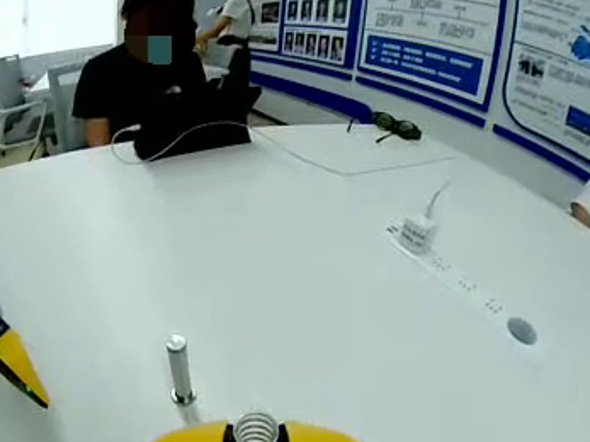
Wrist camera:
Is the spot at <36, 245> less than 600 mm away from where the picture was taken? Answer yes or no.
yes
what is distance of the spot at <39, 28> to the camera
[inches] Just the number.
118.8
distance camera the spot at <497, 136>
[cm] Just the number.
188.8
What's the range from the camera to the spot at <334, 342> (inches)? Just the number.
11.0
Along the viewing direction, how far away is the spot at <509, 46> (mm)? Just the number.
1633
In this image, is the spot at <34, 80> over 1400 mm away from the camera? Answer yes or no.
yes
